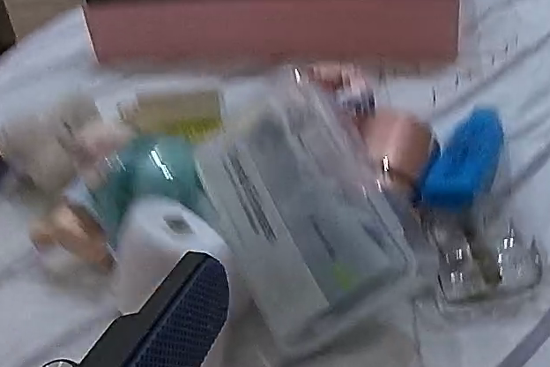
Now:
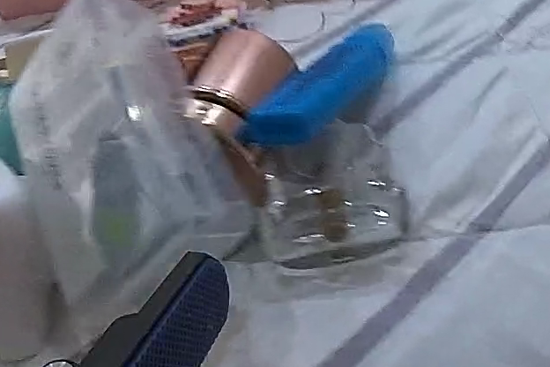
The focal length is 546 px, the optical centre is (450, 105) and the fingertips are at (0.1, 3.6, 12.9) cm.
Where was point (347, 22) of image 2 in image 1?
[457, 99]
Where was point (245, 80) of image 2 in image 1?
[399, 153]
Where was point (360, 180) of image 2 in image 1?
[498, 237]
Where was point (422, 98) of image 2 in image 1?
[532, 170]
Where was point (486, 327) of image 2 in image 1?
out of view
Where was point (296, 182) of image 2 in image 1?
[453, 238]
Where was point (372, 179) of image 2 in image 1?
[506, 237]
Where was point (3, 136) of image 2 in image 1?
[180, 188]
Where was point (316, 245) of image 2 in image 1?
[475, 288]
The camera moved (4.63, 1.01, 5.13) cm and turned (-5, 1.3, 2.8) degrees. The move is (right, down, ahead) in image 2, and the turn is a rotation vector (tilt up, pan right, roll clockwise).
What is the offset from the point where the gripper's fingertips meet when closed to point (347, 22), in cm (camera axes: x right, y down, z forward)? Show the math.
Match in image 1: (457, 99)
Lens distortion: small
Corrected for the turn = (457, 99) rotated by (5, -1.3, -2.8) degrees = (443, 51)
Disparity in x = 443 - 347 = 96 px
Pixels from centre = 443 - 450 = -7 px
Depth = (focal length × move right - pixels from centre × move ahead) / disparity = (546 × 4.63 - (-7) × 5.13) / 96 = (2527.98 - (-35.91)) / 96 = 2563.89 / 96 = 26.7 cm
Right of the camera ≈ -5.2 cm
Down from the camera ≈ -4.2 cm
Offset = (right, down, depth) - fingertips = (-5.2, -4.2, 26.7) - (0.1, 3.6, 12.9) = (-5.3, -7.8, 13.8) cm
Would closing now pinch that exact spot? no
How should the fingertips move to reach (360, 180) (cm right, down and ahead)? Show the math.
Match in image 1: (498, 237)
Lens distortion: small
Corrected for the turn = (498, 237) rotated by (5, -1.3, -2.8) degrees = (490, 185)
Disparity in x = 490 - 360 = 130 px
Pixels from centre = 490 - 450 = 40 px
Depth = (focal length × move right - pixels from centre × move ahead) / disparity = (546 × 4.63 - 40 × 5.13) / 130 = (2527.98 - 205.2) / 130 = 2322.78 / 130 = 17.9 cm
Right of the camera = (x - centre x) × depth / focal length = (360 - 450) × 17.9 / 546 = -3.0 cm
Down from the camera = (y - centre y) × depth / focal length = (180 - 105) × 17.9 / 546 = 2.5 cm
Offset = (right, down, depth) - fingertips = (-3.0, 2.5, 17.9) - (0.1, 3.6, 12.9) = (-3.1, -1.1, 5.0) cm
Would closing now pinch that exact spot? no
